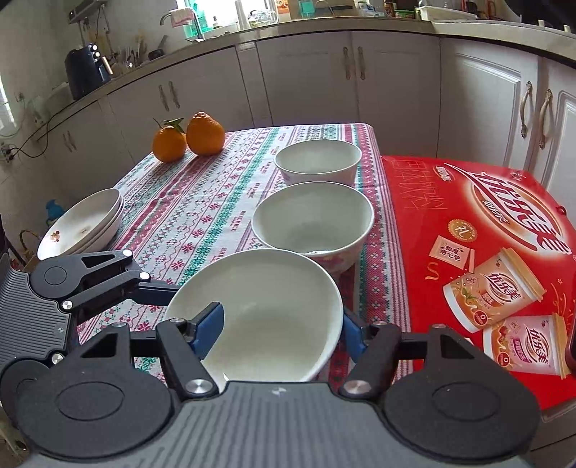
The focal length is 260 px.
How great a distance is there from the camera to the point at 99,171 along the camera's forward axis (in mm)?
1380

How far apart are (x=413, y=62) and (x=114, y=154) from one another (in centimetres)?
159.6

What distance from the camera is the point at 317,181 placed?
26.9 cm

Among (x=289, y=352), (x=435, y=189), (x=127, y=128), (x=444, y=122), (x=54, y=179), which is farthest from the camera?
(x=54, y=179)

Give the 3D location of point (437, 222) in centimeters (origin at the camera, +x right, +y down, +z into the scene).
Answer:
(19.4, -3.1, 28.7)

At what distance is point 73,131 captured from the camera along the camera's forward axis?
117.3cm

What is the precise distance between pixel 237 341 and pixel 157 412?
0.118 m

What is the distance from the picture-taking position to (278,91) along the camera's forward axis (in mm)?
988

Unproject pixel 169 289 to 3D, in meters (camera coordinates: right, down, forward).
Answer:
(-0.076, 0.030, 0.174)

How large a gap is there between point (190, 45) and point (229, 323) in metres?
1.165

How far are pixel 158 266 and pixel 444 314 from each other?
309 millimetres

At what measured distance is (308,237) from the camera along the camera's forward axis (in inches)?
10.93

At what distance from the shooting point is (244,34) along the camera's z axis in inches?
31.49

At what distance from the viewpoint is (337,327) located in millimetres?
124

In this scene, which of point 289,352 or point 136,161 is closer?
point 289,352

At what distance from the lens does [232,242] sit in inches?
12.08

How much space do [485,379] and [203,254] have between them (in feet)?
0.948

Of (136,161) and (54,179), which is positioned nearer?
(136,161)

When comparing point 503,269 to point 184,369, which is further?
point 503,269

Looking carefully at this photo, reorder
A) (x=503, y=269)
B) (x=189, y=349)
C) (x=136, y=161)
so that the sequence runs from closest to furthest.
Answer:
(x=189, y=349), (x=503, y=269), (x=136, y=161)

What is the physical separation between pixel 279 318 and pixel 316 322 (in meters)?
0.028

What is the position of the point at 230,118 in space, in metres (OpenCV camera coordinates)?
(-0.218, -0.582, 1.101)

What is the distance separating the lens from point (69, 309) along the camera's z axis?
0.405 feet
